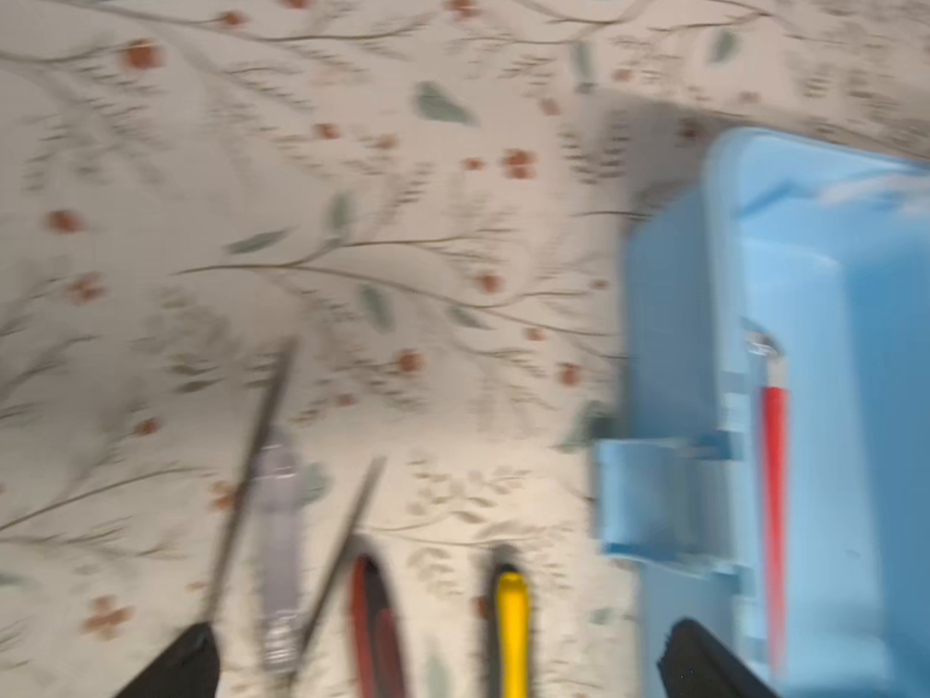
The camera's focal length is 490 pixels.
Looking down from my wrist, is the blue box at column 672, row 312 off to my left?
No.
What forward distance along the gripper's pointing direction separates the fingertips from the blue box at column 672, row 312? (in inches) Digits only.
5.2
Should the arm shift up or down, in the image from its camera, to be aimed at the blue box at column 672, row 312?
up
